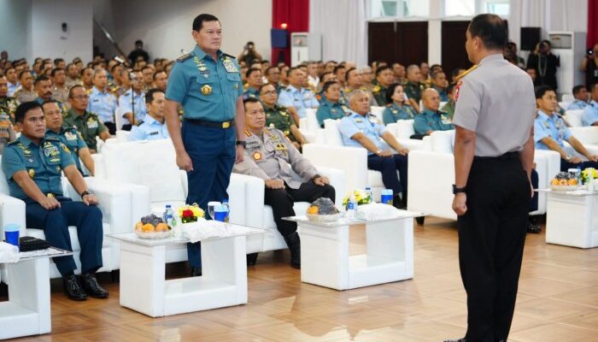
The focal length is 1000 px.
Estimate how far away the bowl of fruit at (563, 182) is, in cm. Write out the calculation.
Edges: (551, 181), (579, 181)
Physical size: about 19.6 cm
Size in the image = 579 - 551 = 28 px
Depth = focal length * physical size / size in the image = 1000 * 19.6 / 28 = 700.0 cm
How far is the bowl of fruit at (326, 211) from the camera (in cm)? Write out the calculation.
Edges: (306, 214), (342, 214)
Physical size: about 19.7 cm
Size in the image = 342 - 306 = 36 px
Depth = focal length * physical size / size in the image = 1000 * 19.7 / 36 = 547.2 cm
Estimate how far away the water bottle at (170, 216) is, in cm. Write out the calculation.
Edges: (167, 204), (171, 228)
Physical size: about 12.1 cm
Size in the image = sqrt((171 - 167)^2 + (228 - 204)^2) = 24 px
Depth = focal length * physical size / size in the image = 1000 * 12.1 / 24 = 504.2 cm
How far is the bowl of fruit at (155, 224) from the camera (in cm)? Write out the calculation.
Edges: (134, 228), (171, 228)
Physical size: about 18.5 cm
Size in the image = 171 - 134 = 37 px
Depth = focal length * physical size / size in the image = 1000 * 18.5 / 37 = 500.0 cm
